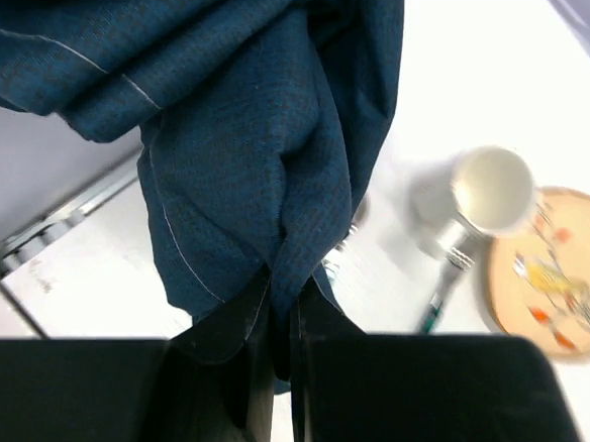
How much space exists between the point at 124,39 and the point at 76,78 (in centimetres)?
1.6

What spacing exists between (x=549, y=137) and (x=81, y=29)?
1.759 feet

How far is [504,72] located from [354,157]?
43.7cm

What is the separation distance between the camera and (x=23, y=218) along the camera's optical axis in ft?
1.279

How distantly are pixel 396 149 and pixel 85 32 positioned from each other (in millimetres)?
393

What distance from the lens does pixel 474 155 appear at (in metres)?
0.347

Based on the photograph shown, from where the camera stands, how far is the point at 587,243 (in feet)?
1.523

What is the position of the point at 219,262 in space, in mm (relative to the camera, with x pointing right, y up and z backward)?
(-27, -15, -145)

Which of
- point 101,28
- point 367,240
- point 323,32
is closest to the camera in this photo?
point 101,28

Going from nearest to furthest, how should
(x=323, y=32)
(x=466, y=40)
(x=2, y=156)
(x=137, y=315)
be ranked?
(x=323, y=32), (x=2, y=156), (x=137, y=315), (x=466, y=40)

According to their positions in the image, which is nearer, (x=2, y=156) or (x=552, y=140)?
(x=2, y=156)

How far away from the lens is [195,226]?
5.77 inches

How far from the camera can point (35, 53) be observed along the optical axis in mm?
99

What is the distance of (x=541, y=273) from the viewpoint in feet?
1.497

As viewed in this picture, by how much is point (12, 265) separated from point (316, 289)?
405 millimetres

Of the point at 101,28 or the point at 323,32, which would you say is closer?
the point at 101,28

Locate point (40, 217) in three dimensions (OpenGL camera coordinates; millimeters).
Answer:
(-259, 4, -403)

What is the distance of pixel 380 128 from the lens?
15.1 cm

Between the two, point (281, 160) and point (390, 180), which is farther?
point (390, 180)

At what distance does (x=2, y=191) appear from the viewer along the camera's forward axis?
336 millimetres

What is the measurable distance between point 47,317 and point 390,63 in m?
0.401

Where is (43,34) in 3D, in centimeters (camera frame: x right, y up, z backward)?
(-6.4, 4.7, -10.1)

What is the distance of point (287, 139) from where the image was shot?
0.381 feet
